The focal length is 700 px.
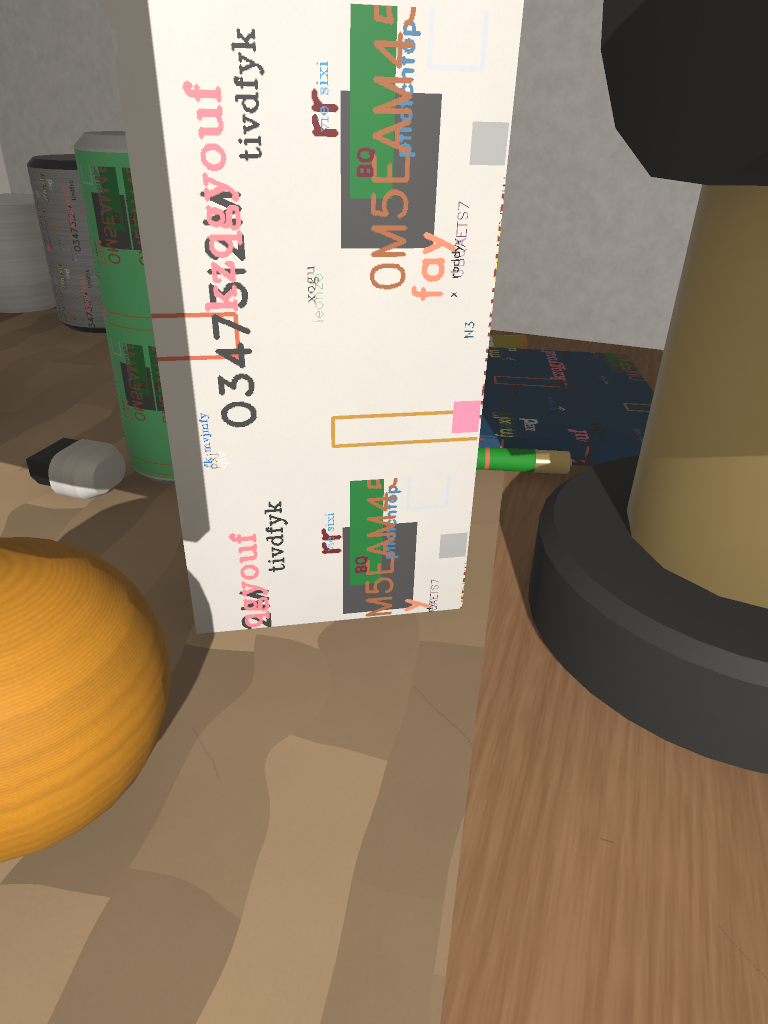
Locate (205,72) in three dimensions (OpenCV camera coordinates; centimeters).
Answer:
(-3.7, -9.2, 14.6)

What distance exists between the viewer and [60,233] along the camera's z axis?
1.514 ft

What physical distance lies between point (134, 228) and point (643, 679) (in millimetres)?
223

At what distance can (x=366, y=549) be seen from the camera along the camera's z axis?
214 mm

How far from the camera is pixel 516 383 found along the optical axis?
15.43 inches

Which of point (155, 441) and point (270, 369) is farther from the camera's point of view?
point (155, 441)

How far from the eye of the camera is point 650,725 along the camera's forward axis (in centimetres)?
18.5

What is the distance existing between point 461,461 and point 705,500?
0.066m

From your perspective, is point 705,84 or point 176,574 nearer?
point 705,84

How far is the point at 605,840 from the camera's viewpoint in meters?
0.162

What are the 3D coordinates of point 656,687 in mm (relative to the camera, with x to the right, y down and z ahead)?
(70, 45, 180)

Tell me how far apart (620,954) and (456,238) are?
0.163 meters

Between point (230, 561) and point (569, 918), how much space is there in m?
0.126

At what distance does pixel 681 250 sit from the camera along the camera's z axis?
2782mm

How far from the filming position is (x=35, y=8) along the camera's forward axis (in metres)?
3.965

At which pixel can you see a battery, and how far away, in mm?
[523,460], 317 mm

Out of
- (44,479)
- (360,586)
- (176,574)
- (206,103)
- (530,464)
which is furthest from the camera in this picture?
(530,464)

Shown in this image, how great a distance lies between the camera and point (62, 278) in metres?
0.478
